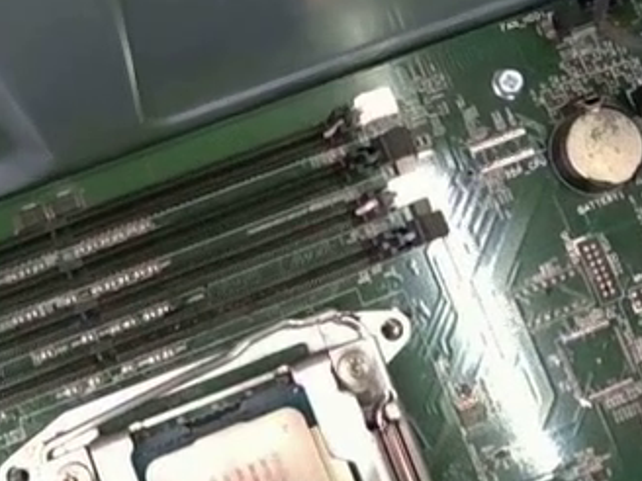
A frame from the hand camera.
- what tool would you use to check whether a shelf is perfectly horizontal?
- a spirit level
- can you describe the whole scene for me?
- a green circuit board fills most of the view, with a row of long dark memory slots running diagonally across the left. below them is a metal-framed processor socket, and a round battery sits on the right. a smooth dark grey surface covers the top left, and bright light glares off the board.
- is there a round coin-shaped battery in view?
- yes, there's a round silvery one over on the right side.
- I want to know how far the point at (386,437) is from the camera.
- 182 mm
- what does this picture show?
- it's a close-up of a green computer motherboard with memory slots and a processor socket.
